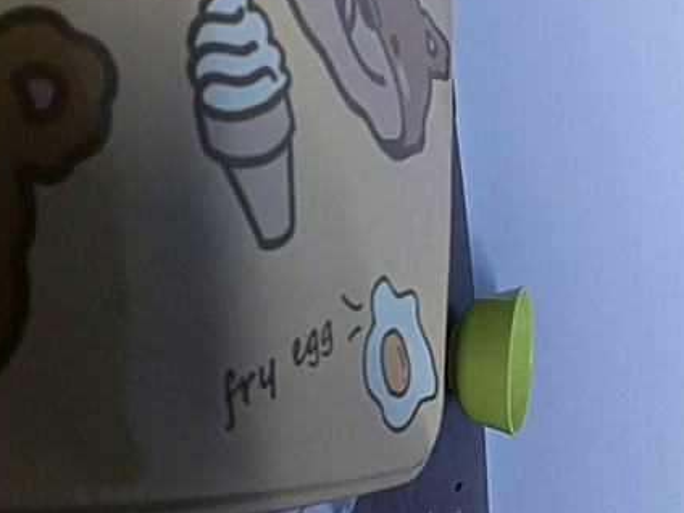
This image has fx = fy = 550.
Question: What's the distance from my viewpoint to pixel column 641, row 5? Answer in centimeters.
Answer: 35.0 cm, roughly.

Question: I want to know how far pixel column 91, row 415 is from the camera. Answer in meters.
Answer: That's 0.055 m.

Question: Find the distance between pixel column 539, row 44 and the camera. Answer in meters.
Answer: Pixel column 539, row 44 sits about 0.396 m away.

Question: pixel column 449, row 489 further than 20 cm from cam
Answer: yes

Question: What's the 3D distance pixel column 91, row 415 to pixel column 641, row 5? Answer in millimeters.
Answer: I get 447 mm.

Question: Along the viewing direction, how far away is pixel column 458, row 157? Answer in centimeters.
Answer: The depth is 45.0 cm.

